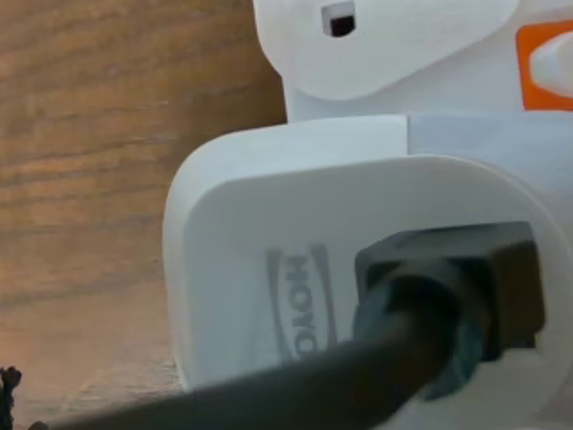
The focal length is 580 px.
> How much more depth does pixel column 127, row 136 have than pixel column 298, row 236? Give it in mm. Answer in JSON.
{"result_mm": 71}
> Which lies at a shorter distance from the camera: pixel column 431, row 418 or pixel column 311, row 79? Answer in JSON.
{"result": "pixel column 431, row 418"}
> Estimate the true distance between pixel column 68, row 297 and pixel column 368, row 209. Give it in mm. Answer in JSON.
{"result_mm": 111}
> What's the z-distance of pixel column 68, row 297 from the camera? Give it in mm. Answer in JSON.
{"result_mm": 158}
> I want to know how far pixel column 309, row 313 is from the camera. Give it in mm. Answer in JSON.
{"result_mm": 79}
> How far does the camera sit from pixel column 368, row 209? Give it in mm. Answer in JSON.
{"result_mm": 76}
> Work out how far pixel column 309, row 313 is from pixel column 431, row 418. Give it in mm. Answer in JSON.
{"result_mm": 20}
